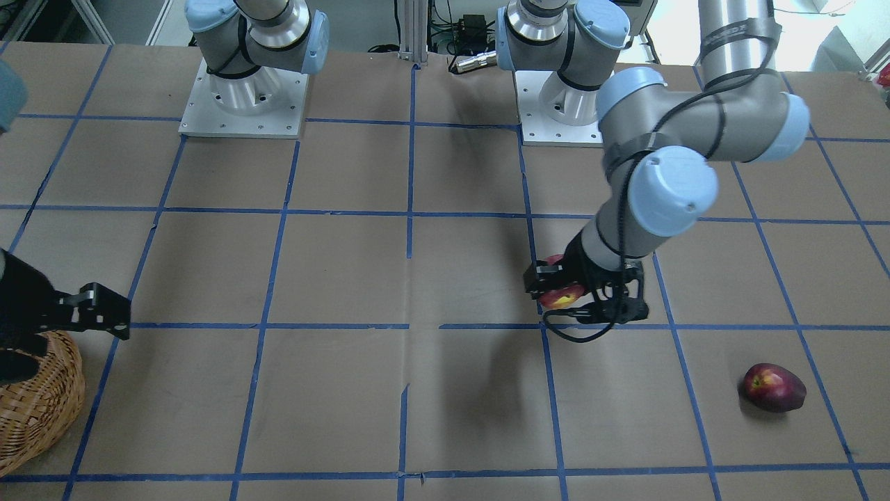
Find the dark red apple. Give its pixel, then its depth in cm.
(772, 387), 76.1 cm
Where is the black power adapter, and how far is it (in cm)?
(471, 27), 223.3 cm
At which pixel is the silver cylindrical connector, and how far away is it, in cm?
(481, 60), 117.9 cm
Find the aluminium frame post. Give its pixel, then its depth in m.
(413, 13), 1.086 m
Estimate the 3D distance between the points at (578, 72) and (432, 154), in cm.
34.5
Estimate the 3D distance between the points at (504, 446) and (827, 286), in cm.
71.0
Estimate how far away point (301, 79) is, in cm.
112.2
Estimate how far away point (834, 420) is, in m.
0.805
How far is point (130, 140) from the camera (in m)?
1.037
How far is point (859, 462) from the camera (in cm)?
77.2
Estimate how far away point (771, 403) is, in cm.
76.8
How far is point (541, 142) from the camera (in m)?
0.528
